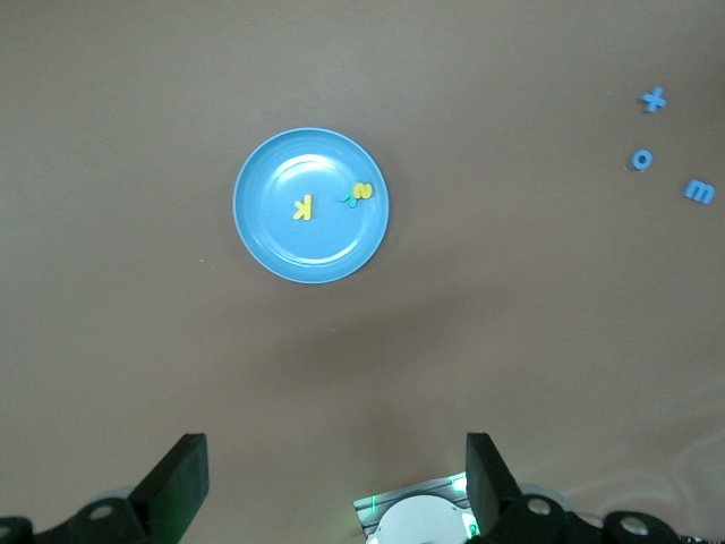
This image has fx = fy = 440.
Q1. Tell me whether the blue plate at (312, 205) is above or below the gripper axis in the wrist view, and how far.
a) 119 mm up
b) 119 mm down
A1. a) 119 mm up

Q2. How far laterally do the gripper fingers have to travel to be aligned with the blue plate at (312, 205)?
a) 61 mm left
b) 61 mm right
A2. a) 61 mm left

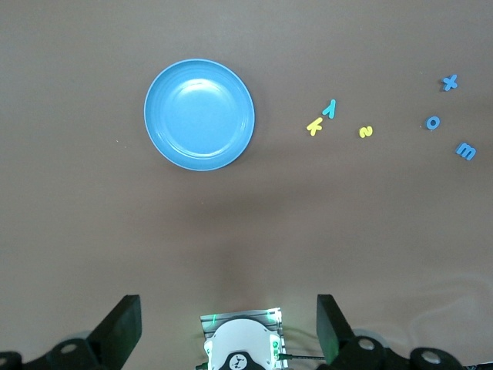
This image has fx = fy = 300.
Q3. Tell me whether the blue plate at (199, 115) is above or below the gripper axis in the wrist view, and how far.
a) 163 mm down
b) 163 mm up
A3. b) 163 mm up

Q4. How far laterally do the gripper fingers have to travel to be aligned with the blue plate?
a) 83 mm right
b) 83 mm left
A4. b) 83 mm left

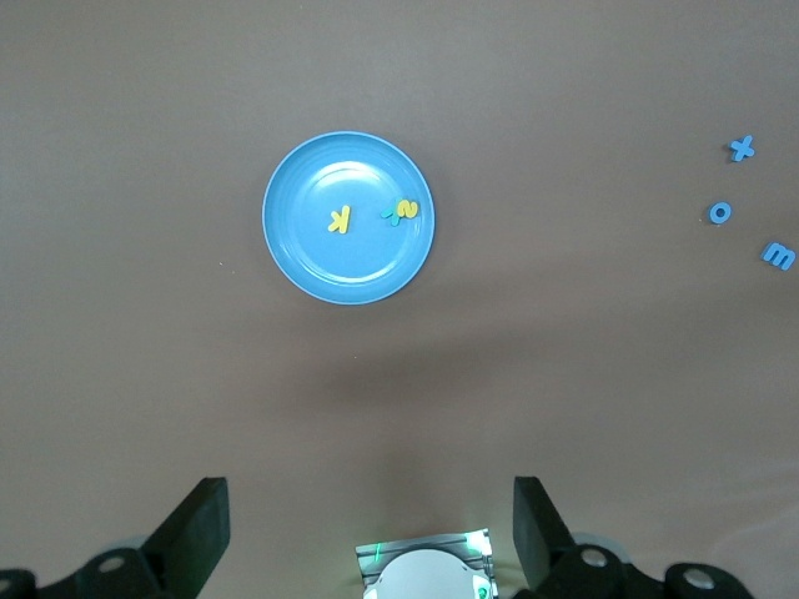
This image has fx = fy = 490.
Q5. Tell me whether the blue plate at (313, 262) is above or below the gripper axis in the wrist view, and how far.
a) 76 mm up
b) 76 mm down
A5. a) 76 mm up

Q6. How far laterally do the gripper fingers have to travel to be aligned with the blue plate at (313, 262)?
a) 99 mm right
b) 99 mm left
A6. b) 99 mm left

